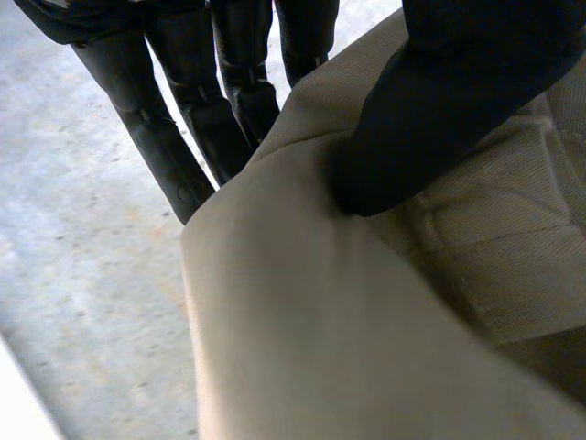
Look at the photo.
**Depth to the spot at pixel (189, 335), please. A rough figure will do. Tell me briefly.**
Roughly 51 cm from the viewpoint.

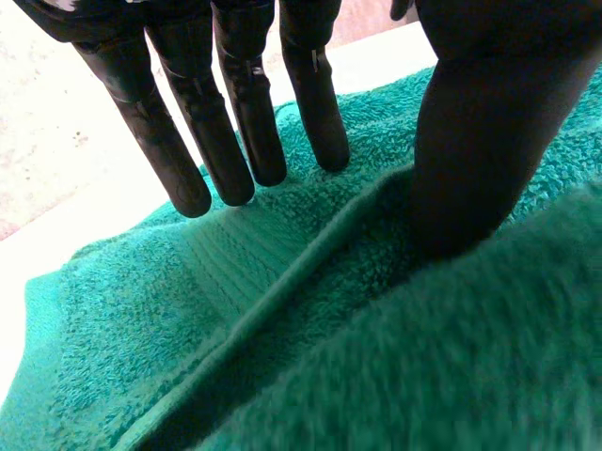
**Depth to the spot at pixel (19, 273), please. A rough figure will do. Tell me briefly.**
Roughly 35 cm from the viewpoint.

